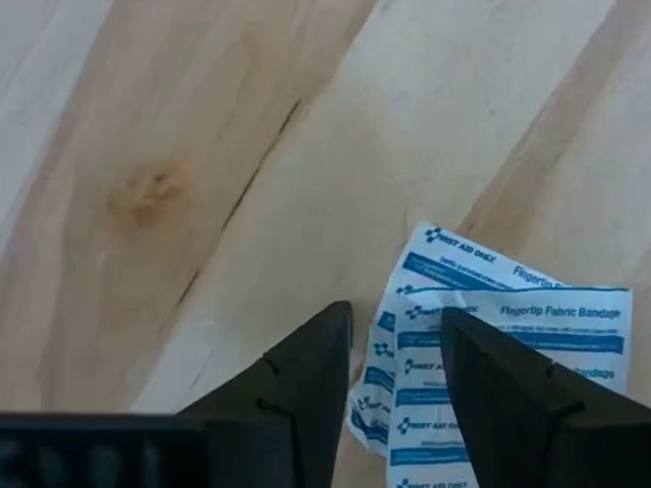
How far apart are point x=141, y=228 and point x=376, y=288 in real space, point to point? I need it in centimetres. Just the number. 5.6
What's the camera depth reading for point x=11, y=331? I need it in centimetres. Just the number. 10.6
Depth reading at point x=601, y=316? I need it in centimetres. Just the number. 11.0
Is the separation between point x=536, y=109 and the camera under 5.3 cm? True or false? false
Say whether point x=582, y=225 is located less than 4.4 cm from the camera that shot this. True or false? false
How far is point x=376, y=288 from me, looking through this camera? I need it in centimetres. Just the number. 10.8
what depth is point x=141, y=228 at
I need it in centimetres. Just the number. 10.1
